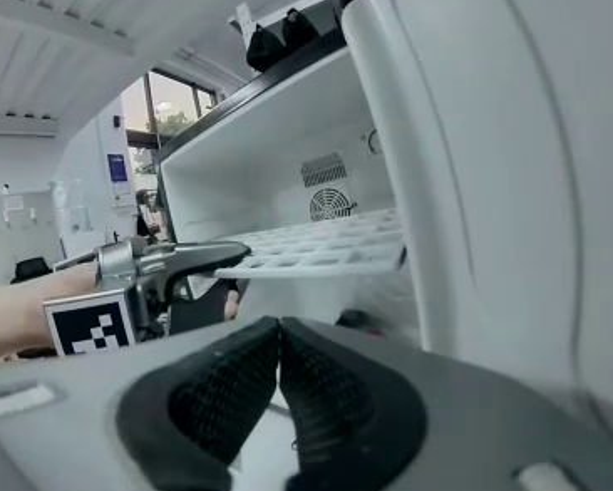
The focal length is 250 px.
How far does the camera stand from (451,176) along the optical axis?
0.297 ft

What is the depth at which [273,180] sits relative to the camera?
0.51 m

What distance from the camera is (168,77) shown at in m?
4.14

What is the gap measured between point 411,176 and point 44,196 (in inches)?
137.97

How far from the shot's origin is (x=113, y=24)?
3.991 feet

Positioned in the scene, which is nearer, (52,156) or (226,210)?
(226,210)

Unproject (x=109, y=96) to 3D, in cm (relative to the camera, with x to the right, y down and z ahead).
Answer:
(-219.7, -157.1, 197.6)

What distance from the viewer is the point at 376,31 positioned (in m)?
0.09

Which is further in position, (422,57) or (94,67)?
(94,67)

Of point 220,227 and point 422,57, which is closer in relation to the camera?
point 422,57

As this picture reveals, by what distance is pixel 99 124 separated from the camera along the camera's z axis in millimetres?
2827

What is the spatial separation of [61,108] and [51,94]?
1.130 feet

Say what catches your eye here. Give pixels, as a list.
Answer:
- door (545, 103)

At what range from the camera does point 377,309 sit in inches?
18.51

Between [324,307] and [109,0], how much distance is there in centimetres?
247.1

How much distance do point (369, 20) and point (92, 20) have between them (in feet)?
8.49

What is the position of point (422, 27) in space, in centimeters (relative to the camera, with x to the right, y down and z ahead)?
(4.3, -7.2, 6.3)

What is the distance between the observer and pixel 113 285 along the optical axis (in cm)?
14.2
